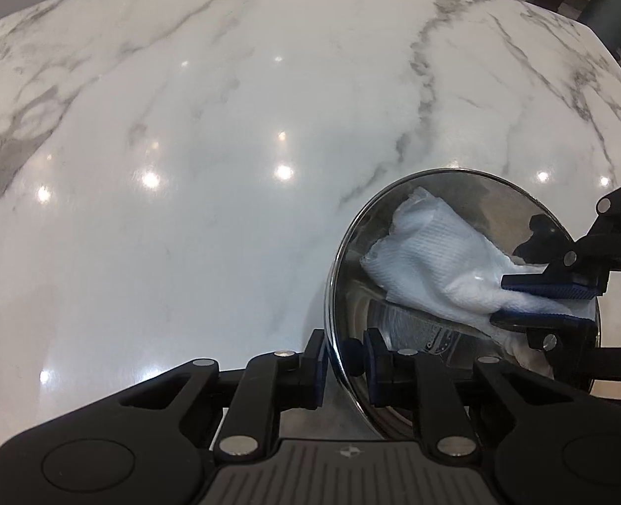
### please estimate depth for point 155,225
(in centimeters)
It's 21.0 centimeters away.

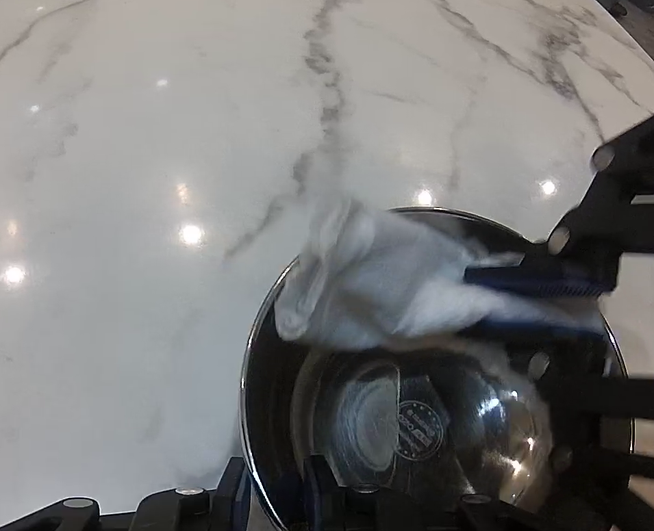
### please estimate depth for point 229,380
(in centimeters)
It's 20.4 centimeters away.

